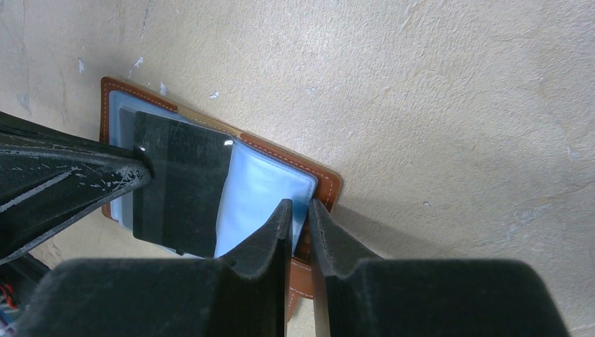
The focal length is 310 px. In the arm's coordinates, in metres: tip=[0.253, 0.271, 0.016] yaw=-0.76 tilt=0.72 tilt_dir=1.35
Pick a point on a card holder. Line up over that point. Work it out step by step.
Card holder: at (326, 188)
Spot straight below the gripper: (302, 202)
Error right in the image ≈ 0.012 m
Error up in the image ≈ 0.007 m
Image right, in the arm's axes = (cos(yaw), sin(yaw)) = (cos(-0.76), sin(-0.76)) = (0.725, -0.689)
Image up, in the arm's axes = (-sin(yaw), cos(yaw)) = (0.689, 0.725)
Move = error right · image right + error up · image up = 0.012 · (0.725, -0.689) + 0.007 · (0.689, 0.725) = (0.014, -0.003) m
New position = tip + move = (0.253, 0.271) + (0.014, -0.003) = (0.267, 0.268) m
Length of the move = √(0.014² + (-0.003)²) = 0.014 m
Already lined up (within 0.02 m)? 0.014 < 0.02, so yes
